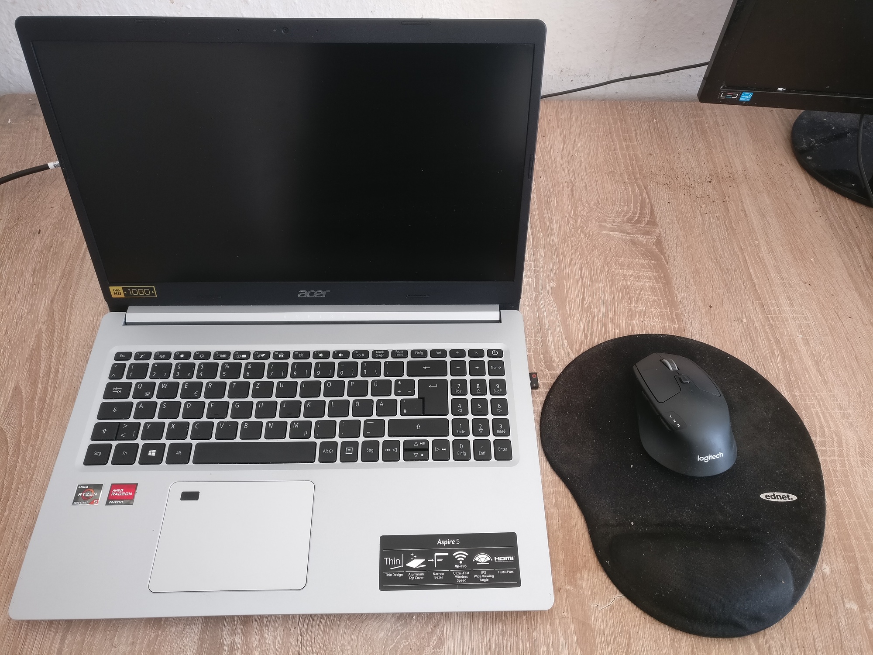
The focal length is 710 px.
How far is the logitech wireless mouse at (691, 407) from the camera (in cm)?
55.7
